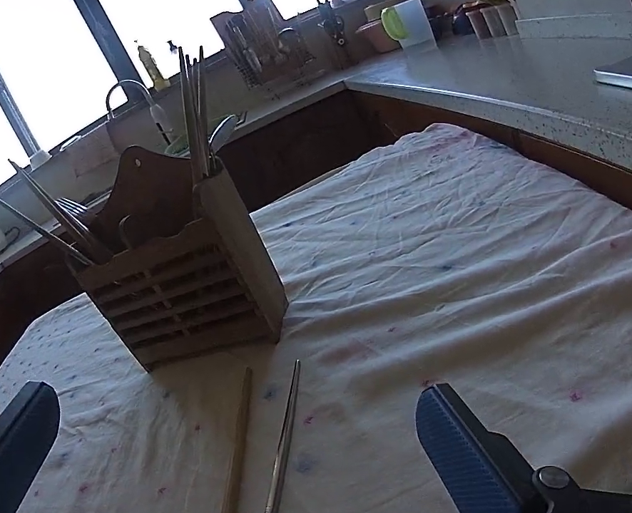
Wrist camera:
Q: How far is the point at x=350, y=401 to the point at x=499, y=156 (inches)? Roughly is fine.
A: Approx. 14 inches.
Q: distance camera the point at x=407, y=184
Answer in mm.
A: Approx. 513 millimeters.
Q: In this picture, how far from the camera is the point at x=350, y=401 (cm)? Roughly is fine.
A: Approx. 26 centimeters.
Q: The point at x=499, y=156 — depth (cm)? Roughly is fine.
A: Approx. 47 centimeters.
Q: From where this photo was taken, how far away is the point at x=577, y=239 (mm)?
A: Approx. 292 millimeters.
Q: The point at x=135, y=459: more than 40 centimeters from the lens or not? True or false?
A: False.
